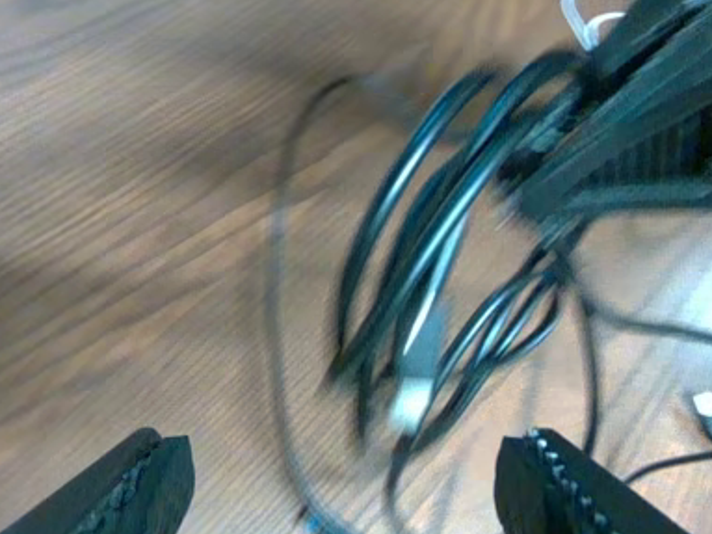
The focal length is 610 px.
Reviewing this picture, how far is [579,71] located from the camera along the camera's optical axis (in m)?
0.177

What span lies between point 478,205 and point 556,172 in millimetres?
289

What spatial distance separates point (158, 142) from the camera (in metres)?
0.403

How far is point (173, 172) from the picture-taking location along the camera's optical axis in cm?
39.6

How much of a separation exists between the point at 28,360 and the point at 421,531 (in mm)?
235

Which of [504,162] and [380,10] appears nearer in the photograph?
[504,162]

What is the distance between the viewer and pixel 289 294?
383 millimetres

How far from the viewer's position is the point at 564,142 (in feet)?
0.563

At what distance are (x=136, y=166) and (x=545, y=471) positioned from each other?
1.195ft

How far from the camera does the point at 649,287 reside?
0.473 meters

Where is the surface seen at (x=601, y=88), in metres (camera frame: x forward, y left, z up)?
(0.172, -0.070, 0.051)

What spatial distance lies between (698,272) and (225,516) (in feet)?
1.348

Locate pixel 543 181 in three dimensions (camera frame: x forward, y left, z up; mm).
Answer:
(174, -54, 25)

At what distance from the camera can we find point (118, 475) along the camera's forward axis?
0.074 m

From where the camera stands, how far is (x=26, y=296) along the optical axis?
33.6 cm

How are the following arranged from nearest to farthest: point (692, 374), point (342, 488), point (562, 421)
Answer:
point (342, 488) → point (562, 421) → point (692, 374)

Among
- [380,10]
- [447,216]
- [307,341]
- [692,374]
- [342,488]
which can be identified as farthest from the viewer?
[380,10]

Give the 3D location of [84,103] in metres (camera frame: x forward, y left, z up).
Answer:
(0.399, 0.183, 0.110)

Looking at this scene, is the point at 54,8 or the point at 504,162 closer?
the point at 504,162

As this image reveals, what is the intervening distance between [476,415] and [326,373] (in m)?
0.101

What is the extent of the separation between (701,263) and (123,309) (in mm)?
449

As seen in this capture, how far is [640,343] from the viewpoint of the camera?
44.7 cm

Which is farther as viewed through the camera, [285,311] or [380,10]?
[380,10]
